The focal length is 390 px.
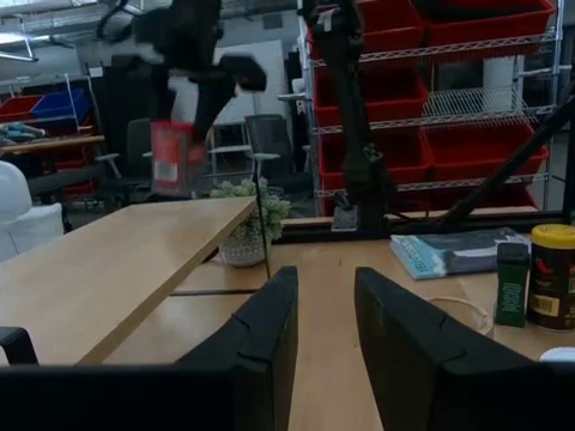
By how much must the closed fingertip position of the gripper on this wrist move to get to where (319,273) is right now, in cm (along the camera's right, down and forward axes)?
(3.8, 7.2, 50.7)

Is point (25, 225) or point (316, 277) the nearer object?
point (316, 277)

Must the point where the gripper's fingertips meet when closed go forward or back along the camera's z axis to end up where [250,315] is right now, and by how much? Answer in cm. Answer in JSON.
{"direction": "back", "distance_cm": 3.3}

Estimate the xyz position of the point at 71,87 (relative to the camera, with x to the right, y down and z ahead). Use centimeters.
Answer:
(-210.4, -124.2, 381.4)

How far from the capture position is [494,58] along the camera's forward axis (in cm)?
199.8

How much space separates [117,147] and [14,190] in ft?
5.466

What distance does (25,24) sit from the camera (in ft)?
14.358

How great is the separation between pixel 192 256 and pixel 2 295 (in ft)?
0.453

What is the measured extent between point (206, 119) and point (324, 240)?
0.386m

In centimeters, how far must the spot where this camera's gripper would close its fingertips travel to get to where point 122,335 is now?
16.9

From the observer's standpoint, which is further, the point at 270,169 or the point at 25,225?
the point at 270,169

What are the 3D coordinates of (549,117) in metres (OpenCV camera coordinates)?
(0.450, -0.168, 0.653)

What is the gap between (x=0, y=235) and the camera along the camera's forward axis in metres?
2.479

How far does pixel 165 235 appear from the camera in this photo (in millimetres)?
398

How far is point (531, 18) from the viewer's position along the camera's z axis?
1.849m

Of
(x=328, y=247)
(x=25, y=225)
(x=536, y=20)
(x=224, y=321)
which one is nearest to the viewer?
(x=224, y=321)

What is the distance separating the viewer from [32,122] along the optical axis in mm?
3712

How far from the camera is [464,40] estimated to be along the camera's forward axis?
1.955m

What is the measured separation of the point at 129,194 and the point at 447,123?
8.996 feet

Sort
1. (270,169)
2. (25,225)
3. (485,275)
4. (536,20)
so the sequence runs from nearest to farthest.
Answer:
(485,275), (536,20), (25,225), (270,169)

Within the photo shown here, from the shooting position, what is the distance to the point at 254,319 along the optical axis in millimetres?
75

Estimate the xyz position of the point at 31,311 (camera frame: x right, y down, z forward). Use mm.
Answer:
(-167, 63, 255)

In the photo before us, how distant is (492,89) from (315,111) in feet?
3.510

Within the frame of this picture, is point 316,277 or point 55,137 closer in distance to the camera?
point 316,277

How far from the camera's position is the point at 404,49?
6.545 feet

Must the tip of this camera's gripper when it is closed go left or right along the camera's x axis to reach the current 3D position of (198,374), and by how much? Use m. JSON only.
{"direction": "left", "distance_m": 0.021}

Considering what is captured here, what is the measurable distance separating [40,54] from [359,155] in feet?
16.762
